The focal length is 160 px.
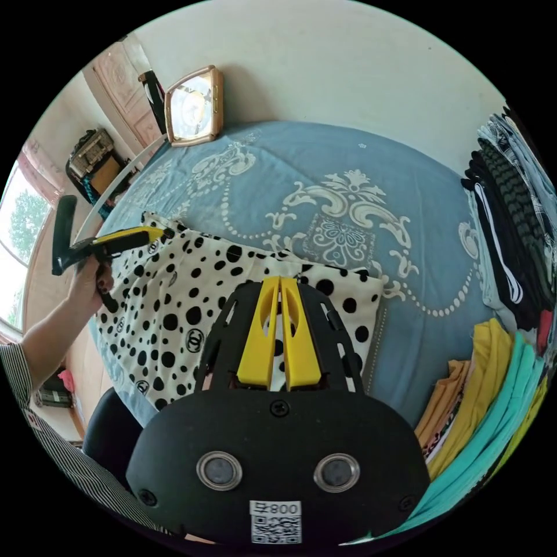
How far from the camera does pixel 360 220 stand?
288 millimetres

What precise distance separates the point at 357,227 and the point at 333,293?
0.159 meters

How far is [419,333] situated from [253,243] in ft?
1.114

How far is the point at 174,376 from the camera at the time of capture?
23.5 cm

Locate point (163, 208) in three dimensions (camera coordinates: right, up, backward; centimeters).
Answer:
(-38.6, 24.1, -41.7)

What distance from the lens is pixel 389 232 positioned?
26.9cm

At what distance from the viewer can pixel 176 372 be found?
23.8 centimetres

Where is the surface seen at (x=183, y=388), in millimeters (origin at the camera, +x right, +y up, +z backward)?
(-178, -191, -225)

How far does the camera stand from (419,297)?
0.219 meters

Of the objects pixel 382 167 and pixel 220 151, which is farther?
pixel 220 151

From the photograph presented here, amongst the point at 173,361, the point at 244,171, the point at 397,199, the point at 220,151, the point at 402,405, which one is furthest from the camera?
the point at 220,151

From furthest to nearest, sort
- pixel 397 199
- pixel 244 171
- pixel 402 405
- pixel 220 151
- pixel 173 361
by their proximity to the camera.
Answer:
pixel 220 151, pixel 244 171, pixel 397 199, pixel 173 361, pixel 402 405

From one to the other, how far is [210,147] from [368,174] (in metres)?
0.632

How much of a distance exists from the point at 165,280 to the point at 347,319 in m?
0.349

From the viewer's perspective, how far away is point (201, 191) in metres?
0.403

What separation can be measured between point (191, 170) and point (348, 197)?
1.839 feet

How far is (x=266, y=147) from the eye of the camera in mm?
425

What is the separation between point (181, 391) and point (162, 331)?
121 mm

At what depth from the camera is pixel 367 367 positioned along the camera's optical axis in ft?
0.662

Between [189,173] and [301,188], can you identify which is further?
[189,173]

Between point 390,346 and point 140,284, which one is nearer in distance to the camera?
point 390,346

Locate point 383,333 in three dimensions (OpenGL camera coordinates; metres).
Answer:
(0.157, -0.078, -0.214)

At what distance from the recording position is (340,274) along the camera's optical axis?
0.722 ft
